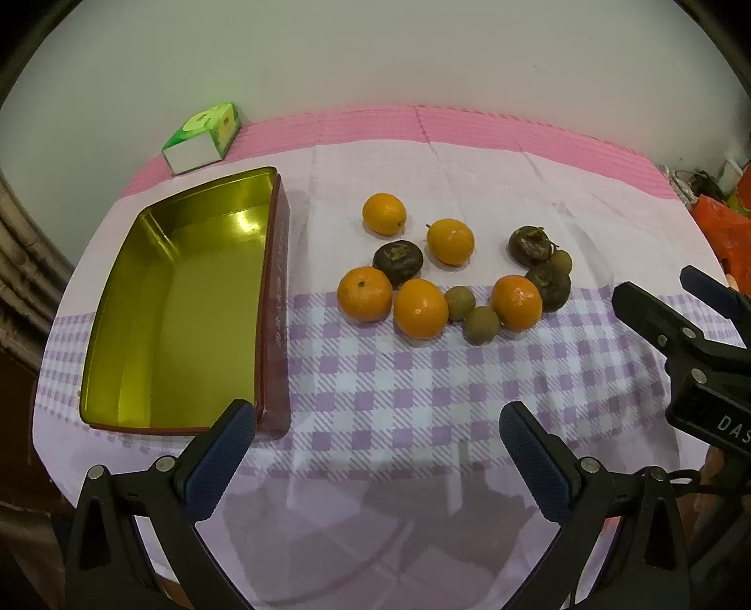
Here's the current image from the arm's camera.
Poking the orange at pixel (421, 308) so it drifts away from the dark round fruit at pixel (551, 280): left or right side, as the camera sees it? right
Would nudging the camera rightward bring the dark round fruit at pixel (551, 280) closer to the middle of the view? yes
